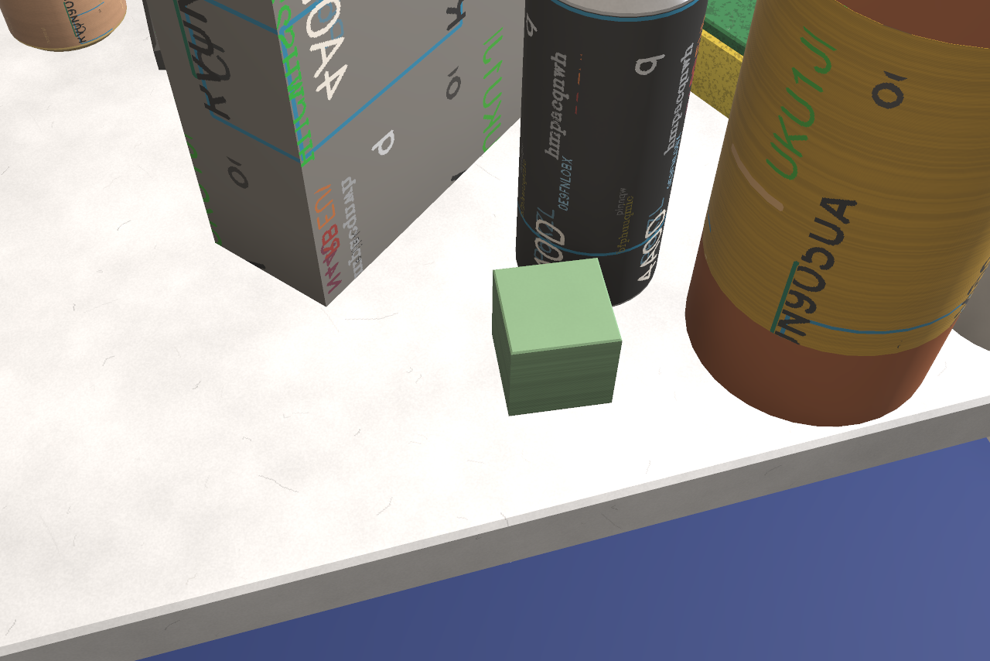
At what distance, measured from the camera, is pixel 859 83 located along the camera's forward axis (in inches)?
10.20

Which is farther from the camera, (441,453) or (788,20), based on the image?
(441,453)

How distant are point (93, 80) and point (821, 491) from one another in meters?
0.820

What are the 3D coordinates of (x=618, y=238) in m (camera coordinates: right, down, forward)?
(0.041, -0.031, 0.359)

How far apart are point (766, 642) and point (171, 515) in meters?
0.751

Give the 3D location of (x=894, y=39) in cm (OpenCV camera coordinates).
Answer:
(9.2, -6.7, 24.6)

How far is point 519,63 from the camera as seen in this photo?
0.432 metres

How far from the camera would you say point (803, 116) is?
0.910ft

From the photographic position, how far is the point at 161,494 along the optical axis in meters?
0.344

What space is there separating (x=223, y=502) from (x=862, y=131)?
22.0cm

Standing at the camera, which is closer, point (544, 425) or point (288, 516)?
point (288, 516)

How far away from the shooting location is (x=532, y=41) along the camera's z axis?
31.5 cm

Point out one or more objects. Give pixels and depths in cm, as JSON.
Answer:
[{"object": "cube", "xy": [554, 336], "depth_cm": 34.0}]

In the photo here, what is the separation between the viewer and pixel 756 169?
0.997ft

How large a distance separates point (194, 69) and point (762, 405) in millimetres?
215

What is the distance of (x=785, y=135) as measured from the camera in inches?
11.27

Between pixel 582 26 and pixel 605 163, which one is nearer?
pixel 582 26

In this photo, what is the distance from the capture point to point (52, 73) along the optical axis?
47.3cm
